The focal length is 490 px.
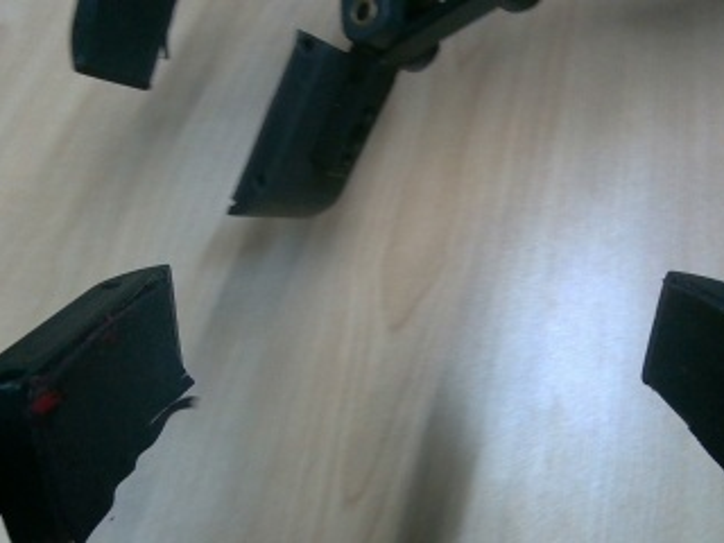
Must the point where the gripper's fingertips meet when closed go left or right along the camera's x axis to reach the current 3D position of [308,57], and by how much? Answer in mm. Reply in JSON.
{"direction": "left", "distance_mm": 21}

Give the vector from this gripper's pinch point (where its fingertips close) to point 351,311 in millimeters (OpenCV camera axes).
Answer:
(-14, 7, 65)

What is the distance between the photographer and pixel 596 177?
7.82 inches

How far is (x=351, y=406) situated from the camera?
0.166 metres

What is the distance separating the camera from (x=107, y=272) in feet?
0.614

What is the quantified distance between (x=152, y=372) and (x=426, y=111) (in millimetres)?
172

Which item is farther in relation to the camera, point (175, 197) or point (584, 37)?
point (584, 37)

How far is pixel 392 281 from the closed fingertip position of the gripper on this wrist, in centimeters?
7.0

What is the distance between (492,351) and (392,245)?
0.176 ft

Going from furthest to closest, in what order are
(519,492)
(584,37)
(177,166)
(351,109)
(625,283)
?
1. (584,37)
2. (177,166)
3. (625,283)
4. (519,492)
5. (351,109)

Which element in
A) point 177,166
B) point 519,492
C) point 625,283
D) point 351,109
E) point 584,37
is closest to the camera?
point 351,109

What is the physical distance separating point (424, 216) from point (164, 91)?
0.132 metres

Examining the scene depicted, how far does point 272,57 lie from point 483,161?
110 mm

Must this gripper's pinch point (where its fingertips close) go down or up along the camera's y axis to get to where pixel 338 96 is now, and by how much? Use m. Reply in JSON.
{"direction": "up", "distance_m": 0.044}

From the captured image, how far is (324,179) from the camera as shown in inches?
4.36

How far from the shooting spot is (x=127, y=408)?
0.072 metres

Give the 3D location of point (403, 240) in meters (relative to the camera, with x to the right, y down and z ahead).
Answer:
(0.016, -0.012, 0.190)

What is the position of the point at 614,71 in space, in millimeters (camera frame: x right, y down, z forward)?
(114, -91, 220)

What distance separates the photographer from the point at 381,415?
0.538 ft

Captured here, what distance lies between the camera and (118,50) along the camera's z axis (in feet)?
0.483

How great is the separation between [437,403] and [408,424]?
1.2 centimetres

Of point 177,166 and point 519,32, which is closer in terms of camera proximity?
point 177,166

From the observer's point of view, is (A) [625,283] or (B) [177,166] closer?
(A) [625,283]

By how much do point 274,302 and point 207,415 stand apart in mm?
45

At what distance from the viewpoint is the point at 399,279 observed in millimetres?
183

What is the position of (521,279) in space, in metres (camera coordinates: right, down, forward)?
(0.059, 0.003, 0.182)

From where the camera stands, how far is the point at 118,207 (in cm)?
19.8
